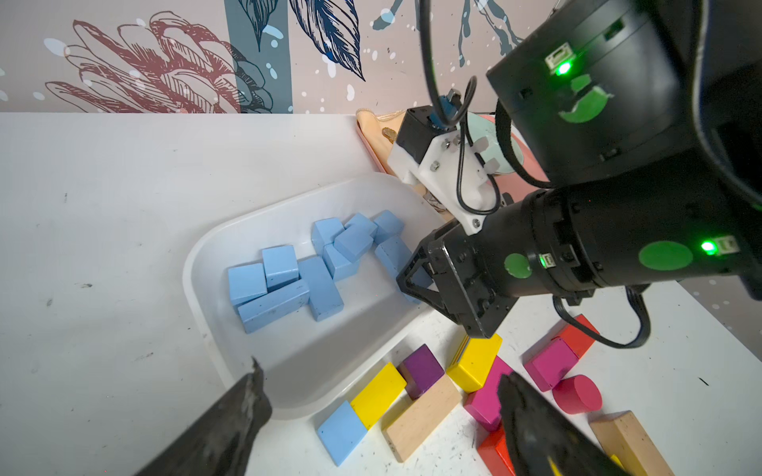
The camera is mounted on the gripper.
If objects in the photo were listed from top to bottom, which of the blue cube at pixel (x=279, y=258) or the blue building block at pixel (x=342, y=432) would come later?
the blue building block
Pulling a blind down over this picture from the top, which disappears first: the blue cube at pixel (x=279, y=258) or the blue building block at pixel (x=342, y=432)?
the blue cube
